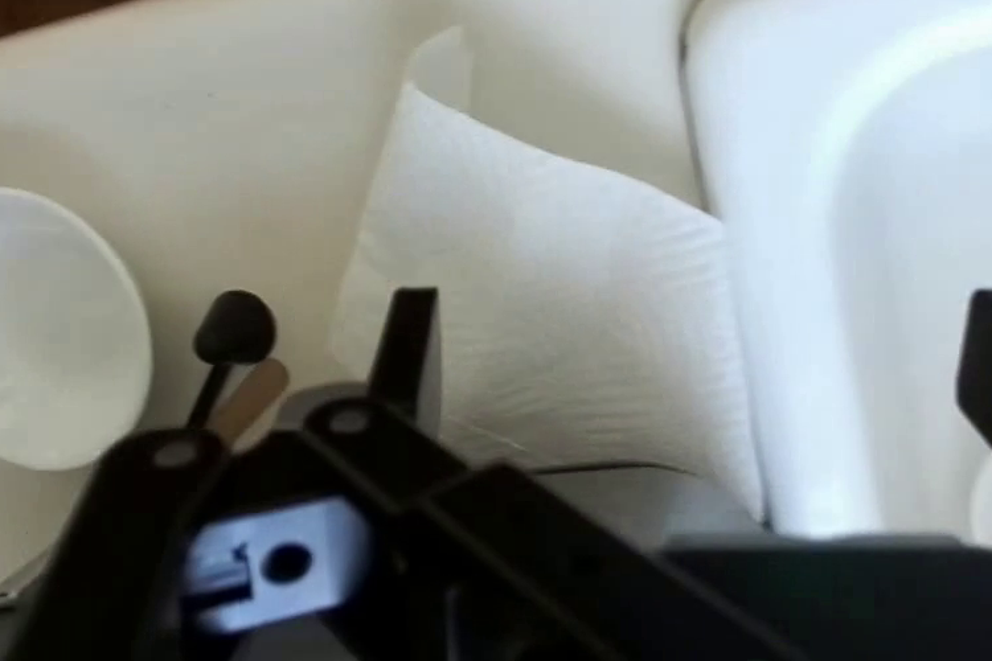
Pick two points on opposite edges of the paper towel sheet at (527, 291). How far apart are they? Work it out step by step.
True size ~ 18.5 cm
Endpoints: (375, 179), (756, 460)
Size in pixels = sqrt((756 - 375)**2 + (460 - 179)**2) = 473 px
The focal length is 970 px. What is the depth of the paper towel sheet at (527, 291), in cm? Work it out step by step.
Depth = focal length * true size / size in pixels = 970 * 18.5 / 473 = 37.9 cm
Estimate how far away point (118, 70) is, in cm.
43.7
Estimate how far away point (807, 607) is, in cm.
8.8
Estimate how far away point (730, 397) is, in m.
0.37
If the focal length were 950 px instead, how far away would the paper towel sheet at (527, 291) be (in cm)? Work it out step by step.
Depth = focal length * true size / size in pixels = 950 * 18.5 / 473 = 37.2 cm
